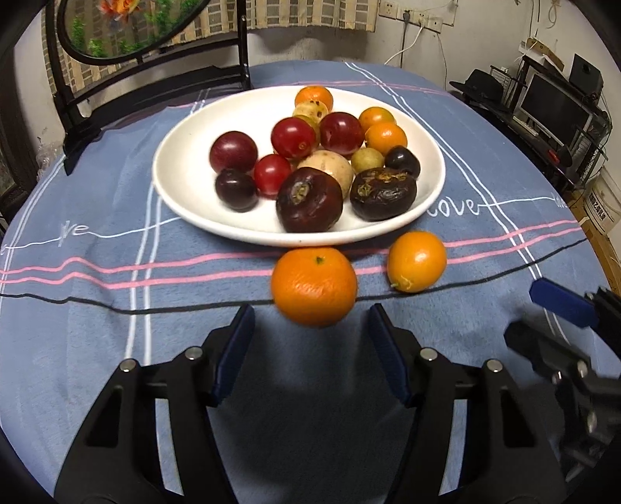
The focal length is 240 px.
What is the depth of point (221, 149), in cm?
15.6
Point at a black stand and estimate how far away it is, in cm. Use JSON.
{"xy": [195, 83], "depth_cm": 28.5}
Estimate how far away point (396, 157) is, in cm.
16.8
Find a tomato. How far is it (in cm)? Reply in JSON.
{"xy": [272, 168], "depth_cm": 15.4}
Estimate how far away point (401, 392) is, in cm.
6.6
